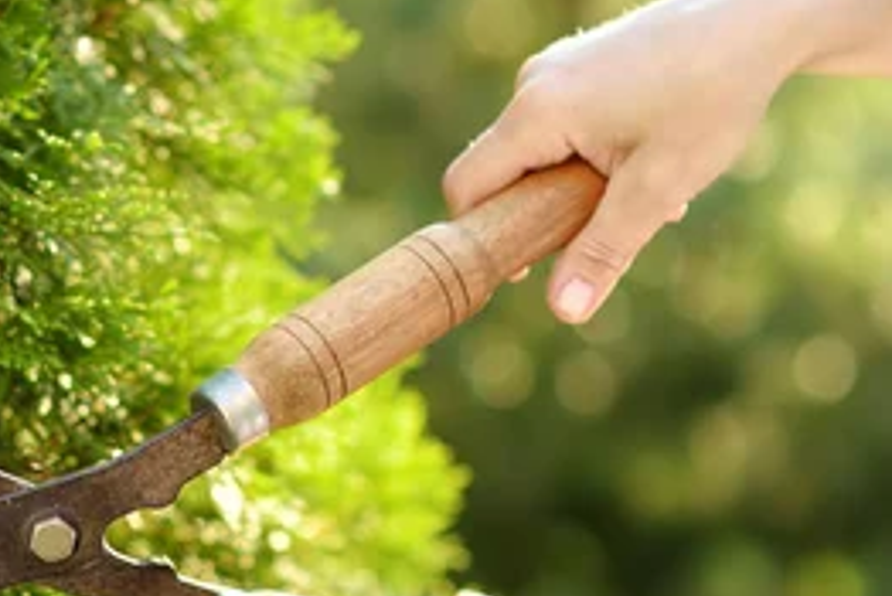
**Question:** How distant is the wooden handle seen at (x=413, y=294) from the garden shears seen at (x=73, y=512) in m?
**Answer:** 0.15 m

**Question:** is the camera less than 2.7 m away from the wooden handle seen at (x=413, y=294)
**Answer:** yes

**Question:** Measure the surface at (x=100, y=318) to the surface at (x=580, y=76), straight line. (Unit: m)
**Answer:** 0.21 m

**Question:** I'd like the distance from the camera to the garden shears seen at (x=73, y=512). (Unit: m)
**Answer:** 1.30 m

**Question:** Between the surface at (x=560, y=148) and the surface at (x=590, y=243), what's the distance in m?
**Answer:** 0.04 m

